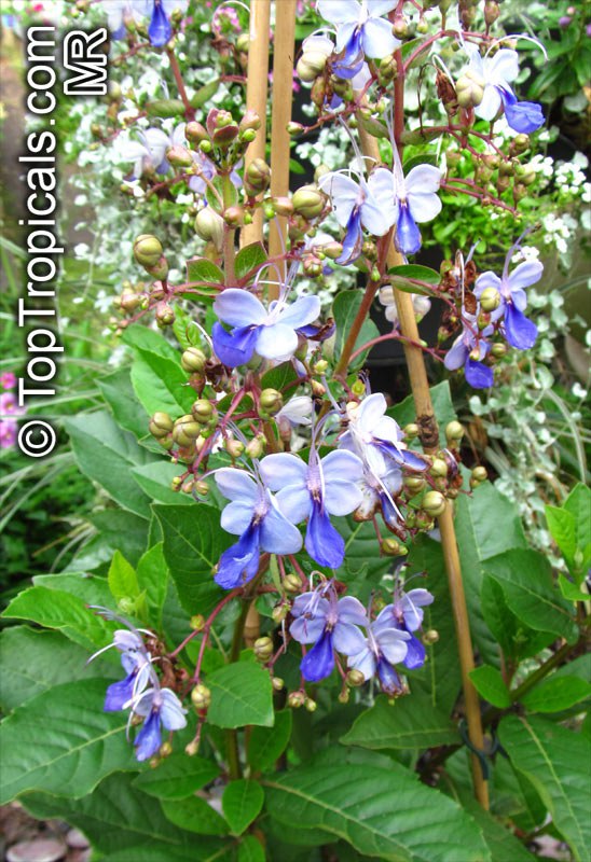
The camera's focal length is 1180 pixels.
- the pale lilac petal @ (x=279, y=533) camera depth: 29.2 cm.
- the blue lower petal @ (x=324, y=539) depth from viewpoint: 28.9 cm.
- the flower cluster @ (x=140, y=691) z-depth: 32.7 cm.
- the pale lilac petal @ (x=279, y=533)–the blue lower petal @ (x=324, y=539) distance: 1.1 cm.
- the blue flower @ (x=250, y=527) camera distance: 29.6 cm.
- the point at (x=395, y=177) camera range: 32.2 cm.
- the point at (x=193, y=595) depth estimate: 34.4 cm.
